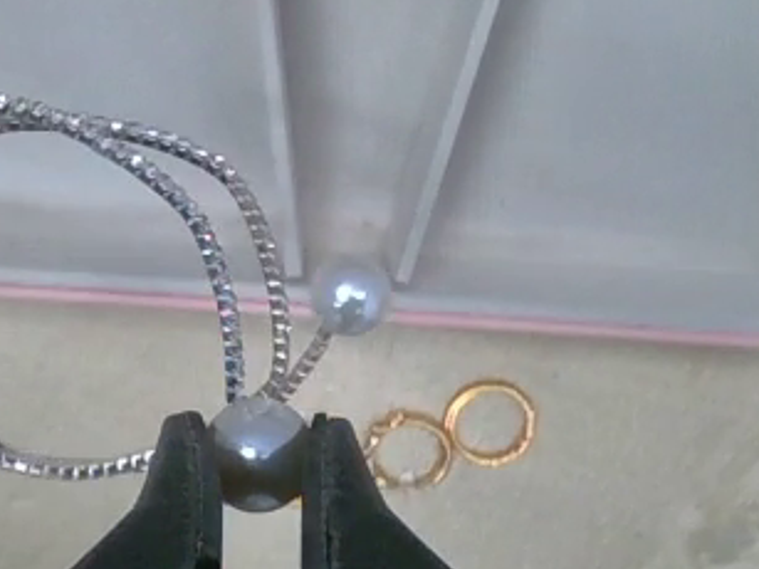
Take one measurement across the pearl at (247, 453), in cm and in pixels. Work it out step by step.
Physical span ≈ 1.0 cm
Edge pixels: (216, 453), (300, 453)
Span in pixels = 300 − 216 = 84 px
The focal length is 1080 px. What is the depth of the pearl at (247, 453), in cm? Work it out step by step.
Depth = focal length × physical span ÷ span in pixels = 1080 × 1.0 ÷ 84 = 12.9 cm
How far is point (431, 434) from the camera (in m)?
0.262
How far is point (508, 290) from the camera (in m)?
0.242
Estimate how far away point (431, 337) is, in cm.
25.4
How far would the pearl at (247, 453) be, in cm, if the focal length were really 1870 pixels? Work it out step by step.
Depth = focal length × physical span ÷ span in pixels = 1870 × 1.0 ÷ 84 = 22.3 cm
